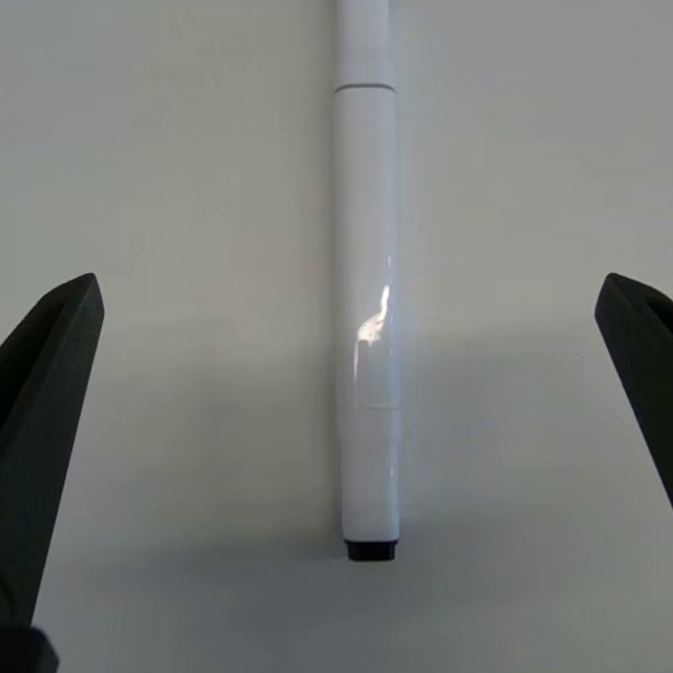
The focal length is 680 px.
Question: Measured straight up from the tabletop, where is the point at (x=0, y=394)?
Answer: approximately 9.5 cm

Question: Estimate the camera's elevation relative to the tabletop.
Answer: approximately 18.7 cm

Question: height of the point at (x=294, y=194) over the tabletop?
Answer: approximately 0.0 cm

